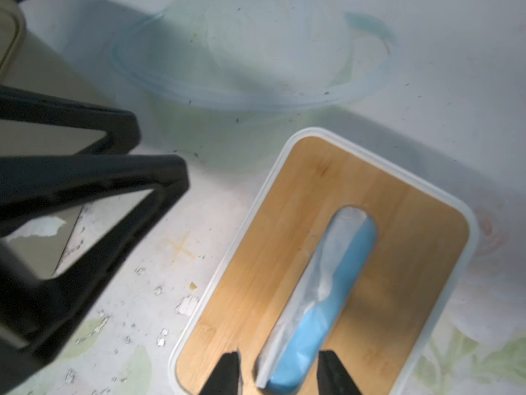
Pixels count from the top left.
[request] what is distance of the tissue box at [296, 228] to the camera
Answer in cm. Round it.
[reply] 15 cm
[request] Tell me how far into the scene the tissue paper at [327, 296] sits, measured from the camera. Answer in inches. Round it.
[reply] 6 in
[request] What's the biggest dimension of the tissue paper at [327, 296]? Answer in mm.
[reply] 114 mm
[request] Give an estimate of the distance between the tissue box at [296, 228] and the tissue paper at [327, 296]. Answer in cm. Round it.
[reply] 4 cm
